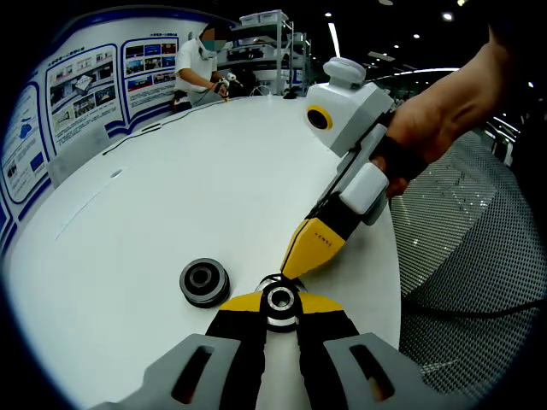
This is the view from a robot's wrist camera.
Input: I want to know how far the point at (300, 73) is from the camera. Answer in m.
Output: About 2.832 metres from the camera.
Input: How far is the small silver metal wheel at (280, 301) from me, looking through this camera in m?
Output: It's about 0.126 metres away.
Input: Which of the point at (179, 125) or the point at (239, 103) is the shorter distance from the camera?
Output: The point at (179, 125), it seems.
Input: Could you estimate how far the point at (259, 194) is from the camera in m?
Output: Around 0.246 metres.
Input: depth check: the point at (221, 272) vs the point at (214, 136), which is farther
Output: The point at (214, 136) is deeper.
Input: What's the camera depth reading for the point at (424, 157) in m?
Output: Maybe 0.127 metres.
